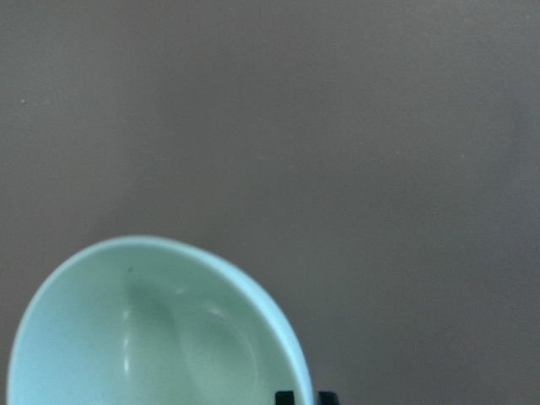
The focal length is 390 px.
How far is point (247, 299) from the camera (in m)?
0.191
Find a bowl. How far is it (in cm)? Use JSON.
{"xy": [152, 337], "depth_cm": 20.0}
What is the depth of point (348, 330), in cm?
18.5
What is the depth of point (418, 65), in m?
0.189
